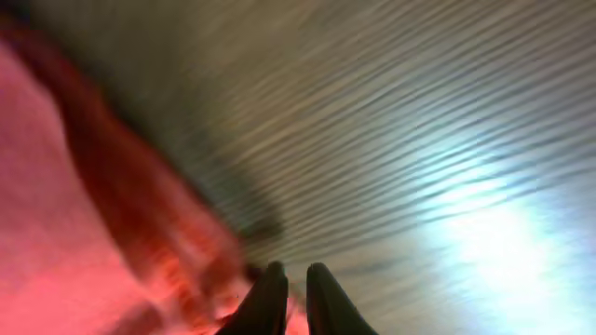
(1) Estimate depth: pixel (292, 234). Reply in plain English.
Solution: Estimated at 11.1 cm.
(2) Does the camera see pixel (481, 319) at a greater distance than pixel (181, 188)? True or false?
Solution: true
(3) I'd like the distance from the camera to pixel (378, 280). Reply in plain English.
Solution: Pixel (378, 280) sits about 12.0 cm away.
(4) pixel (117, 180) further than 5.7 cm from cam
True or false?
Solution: true
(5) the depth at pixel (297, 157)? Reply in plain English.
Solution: I'd say 10.0 cm.
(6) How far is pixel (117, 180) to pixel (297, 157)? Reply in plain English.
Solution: It comes to 5.8 cm.
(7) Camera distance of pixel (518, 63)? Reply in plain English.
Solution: I'd estimate 9.1 cm.
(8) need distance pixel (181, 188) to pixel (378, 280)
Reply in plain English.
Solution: Roughly 8.3 cm.
